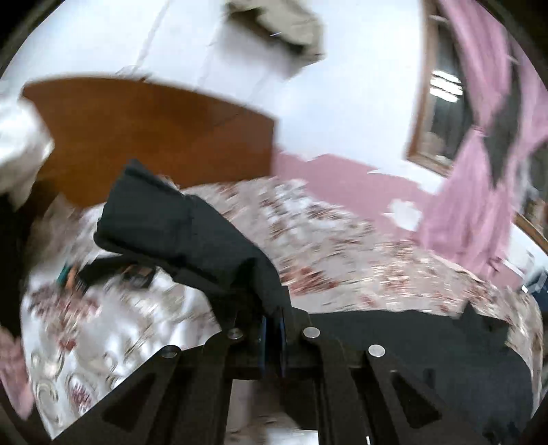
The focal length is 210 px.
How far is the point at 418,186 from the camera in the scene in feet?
3.329

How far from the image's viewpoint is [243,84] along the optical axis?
1006mm

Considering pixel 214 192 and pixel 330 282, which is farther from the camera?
pixel 214 192

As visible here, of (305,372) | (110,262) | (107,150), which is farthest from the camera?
(107,150)

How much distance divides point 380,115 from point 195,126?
3.552 ft

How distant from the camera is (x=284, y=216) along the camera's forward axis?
0.977 metres

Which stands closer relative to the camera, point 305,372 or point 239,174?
point 305,372

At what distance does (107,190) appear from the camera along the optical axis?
1.911 ft

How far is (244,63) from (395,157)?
1074mm

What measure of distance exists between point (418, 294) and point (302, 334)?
0.579 metres

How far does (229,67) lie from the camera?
87.4cm

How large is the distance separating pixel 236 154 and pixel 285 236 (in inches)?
25.23

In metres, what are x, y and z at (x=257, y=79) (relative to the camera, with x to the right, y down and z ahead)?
(-0.081, -1.017, 1.070)

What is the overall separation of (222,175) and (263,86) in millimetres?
701

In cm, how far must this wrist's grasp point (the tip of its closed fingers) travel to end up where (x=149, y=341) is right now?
29.2

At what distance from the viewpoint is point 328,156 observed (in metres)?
1.293

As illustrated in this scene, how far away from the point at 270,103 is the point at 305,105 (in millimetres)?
248

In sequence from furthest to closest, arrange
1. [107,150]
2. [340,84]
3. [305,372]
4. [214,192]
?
[340,84]
[214,192]
[107,150]
[305,372]

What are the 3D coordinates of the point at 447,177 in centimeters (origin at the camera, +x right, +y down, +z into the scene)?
(104.5, -36.5, 88.0)

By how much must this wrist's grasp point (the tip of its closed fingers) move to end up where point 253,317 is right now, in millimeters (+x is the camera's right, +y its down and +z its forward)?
(-7, 1, -40)

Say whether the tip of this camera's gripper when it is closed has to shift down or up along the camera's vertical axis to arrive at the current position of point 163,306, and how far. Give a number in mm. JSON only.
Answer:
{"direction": "down", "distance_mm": 97}

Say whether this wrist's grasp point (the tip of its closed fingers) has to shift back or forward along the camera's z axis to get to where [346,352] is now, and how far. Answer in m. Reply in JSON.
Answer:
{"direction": "back", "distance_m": 0.064}

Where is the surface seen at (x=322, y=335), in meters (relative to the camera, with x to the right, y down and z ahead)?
(0.020, 0.037, 0.074)

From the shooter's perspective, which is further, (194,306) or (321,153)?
(321,153)

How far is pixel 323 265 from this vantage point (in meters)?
0.548

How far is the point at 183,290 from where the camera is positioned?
41.6 cm

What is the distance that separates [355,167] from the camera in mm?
1218
